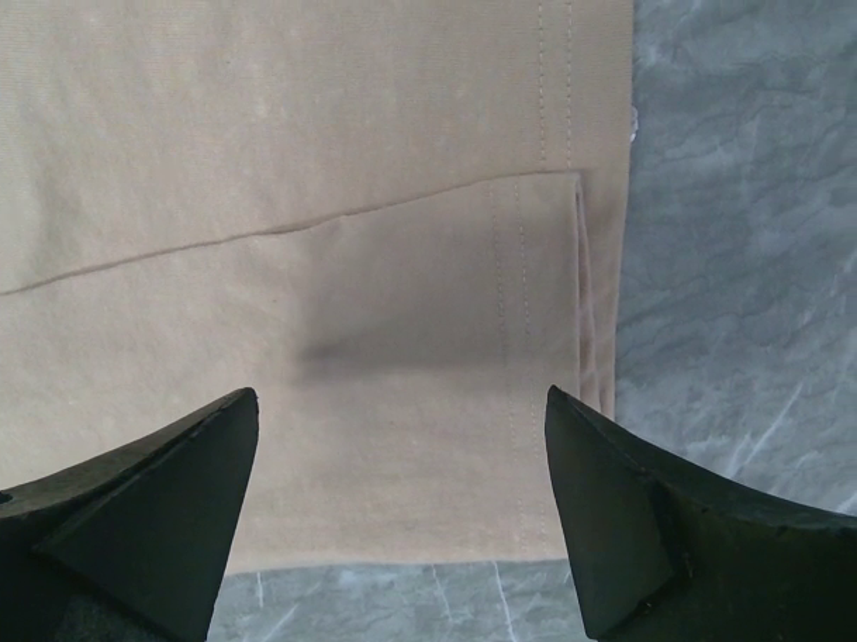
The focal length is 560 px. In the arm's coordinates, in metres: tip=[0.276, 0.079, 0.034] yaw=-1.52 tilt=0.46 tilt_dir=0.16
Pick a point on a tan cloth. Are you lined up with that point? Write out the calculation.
Tan cloth: pixel (142, 140)
Spot straight below the gripper: (405, 362)
Offset right in the image ≈ -0.069 m
Offset up in the image ≈ 0.066 m
Image right, in the arm's axes = (cos(yaw), sin(yaw)) = (cos(-1.52), sin(-1.52)) = (0.051, -0.999)
Image up, in the arm's axes = (-sin(yaw), cos(yaw)) = (0.999, 0.051)
Move = offset right × image right + offset up × image up = -0.069 × (0.051, -0.999) + 0.066 × (0.999, 0.051) = (0.062, 0.072) m
Goal = tip + move = (0.276, 0.079) + (0.062, 0.072) = (0.338, 0.151) m
Length of the move = √(0.062² + 0.072²) = 0.095 m
Lined up (within 0.02 m)? 0.095 ≥ 0.02, so no
